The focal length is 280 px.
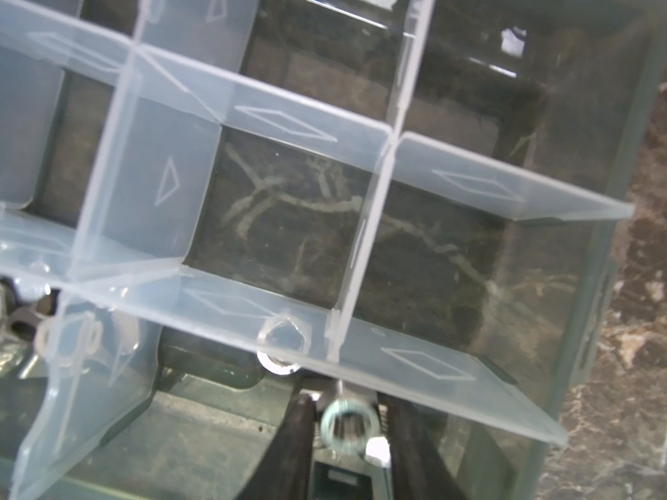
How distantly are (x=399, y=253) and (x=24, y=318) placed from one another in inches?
6.43

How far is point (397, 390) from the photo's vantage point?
0.077m

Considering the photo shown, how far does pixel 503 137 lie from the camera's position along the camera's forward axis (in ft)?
0.424

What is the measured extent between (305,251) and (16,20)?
11.3 cm

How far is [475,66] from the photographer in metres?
0.126

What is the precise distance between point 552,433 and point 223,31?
168 mm

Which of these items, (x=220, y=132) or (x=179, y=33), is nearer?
(x=179, y=33)

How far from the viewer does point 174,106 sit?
0.314ft

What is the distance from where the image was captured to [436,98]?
0.129 m

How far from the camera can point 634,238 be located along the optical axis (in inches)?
5.13

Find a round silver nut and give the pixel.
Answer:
(347, 421)

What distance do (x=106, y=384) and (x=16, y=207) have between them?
0.089m

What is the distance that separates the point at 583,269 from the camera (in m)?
0.087

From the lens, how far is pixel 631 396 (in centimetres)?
13.3

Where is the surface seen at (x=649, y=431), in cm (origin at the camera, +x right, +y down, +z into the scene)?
(16.1, 8.7, 13.4)

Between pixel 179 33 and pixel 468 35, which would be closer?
pixel 179 33

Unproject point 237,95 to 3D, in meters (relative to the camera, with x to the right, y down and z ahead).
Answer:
(-0.028, -0.043, 0.087)
